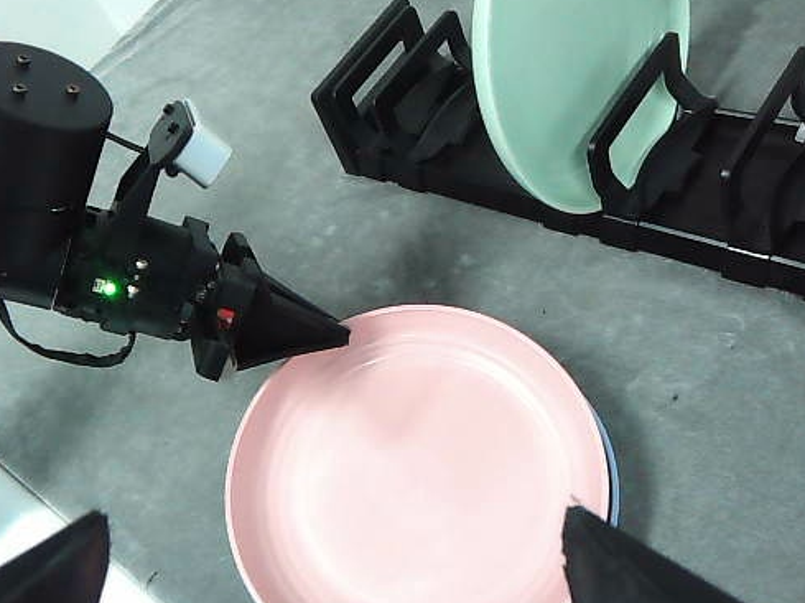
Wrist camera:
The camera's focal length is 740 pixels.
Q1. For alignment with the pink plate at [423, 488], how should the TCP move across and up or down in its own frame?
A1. Move 50 millimetres right and 155 millimetres down.

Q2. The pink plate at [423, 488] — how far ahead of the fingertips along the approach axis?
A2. 267 millimetres from the fingertips.

